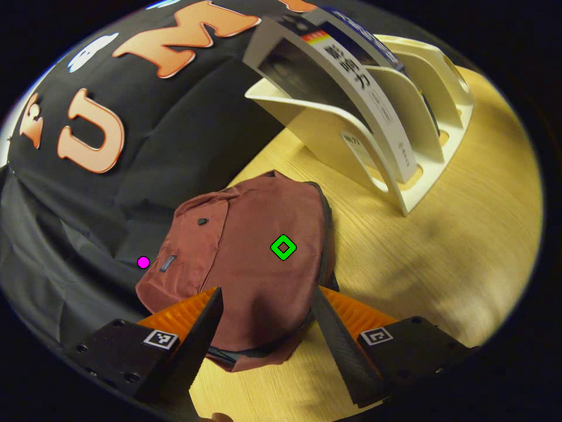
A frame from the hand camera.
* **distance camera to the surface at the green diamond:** 22 cm
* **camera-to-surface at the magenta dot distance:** 50 cm
